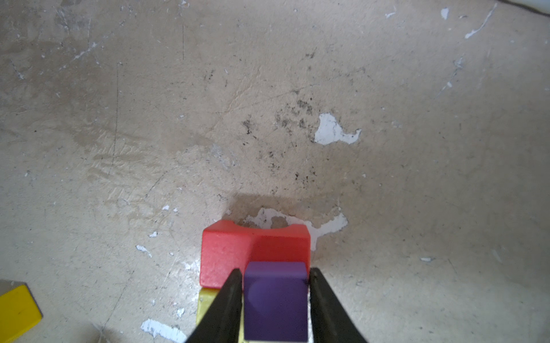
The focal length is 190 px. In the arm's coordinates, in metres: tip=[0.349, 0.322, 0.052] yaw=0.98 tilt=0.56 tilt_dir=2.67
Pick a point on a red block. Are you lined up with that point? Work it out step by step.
Red block: pixel (233, 244)
Going straight down, the gripper lands at: (272, 280)
Offset right in the picture ~ -0.022 m
Offset up in the picture ~ 0.013 m
Picture right, in the arm's axes = (cos(yaw), sin(yaw)) = (cos(0.98), sin(0.98)) = (0.557, 0.830)
Picture up, in the arm's axes = (-sin(yaw), cos(yaw)) = (-0.830, 0.557)
Move = offset right * picture right + offset up * picture up = -0.022 * (0.557, 0.830) + 0.013 * (-0.830, 0.557) = (-0.023, -0.011) m
Goal = tip + move = (0.349, 0.322) + (-0.023, -0.011) = (0.326, 0.311) m
Length of the move = sqrt((-0.023)**2 + (-0.011)**2) = 0.025 m
Lined up (within 0.02 m)? 0.025 >= 0.02, so no
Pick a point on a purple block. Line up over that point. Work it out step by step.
Purple block: pixel (276, 281)
Going straight down, the gripper lands at: (272, 280)
Offset right in the picture ~ 0.002 m
Offset up in the picture ~ 0.002 m
Picture right, in the arm's axes = (cos(yaw), sin(yaw)) = (cos(0.98), sin(0.98)) = (0.557, 0.830)
Picture up, in the arm's axes = (-sin(yaw), cos(yaw)) = (-0.830, 0.557)
Move = offset right * picture right + offset up * picture up = 0.002 * (0.557, 0.830) + 0.002 * (-0.830, 0.557) = (-0.001, 0.003) m
Goal = tip + move = (0.349, 0.322) + (-0.001, 0.003) = (0.348, 0.325) m
Length of the move = sqrt((-0.001)**2 + 0.003**2) = 0.003 m
Lined up already (within 0.02 m)? 0.003 < 0.02, so yes
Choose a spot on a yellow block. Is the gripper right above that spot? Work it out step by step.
Yellow block: pixel (207, 294)
Going straight down, the gripper lands at: (272, 280)
Offset right in the picture ~ -0.037 m
Offset up in the picture ~ -0.013 m
Picture right, in the arm's axes = (cos(yaw), sin(yaw)) = (cos(0.98), sin(0.98)) = (0.557, 0.830)
Picture up, in the arm's axes = (-sin(yaw), cos(yaw)) = (-0.830, 0.557)
Move = offset right * picture right + offset up * picture up = -0.037 * (0.557, 0.830) + (-0.013) * (-0.830, 0.557) = (-0.010, -0.038) m
Goal = tip + move = (0.349, 0.322) + (-0.010, -0.038) = (0.339, 0.284) m
Length of the move = sqrt((-0.010)**2 + (-0.038)**2) = 0.039 m
Lined up (within 0.02 m)? 0.039 >= 0.02, so no
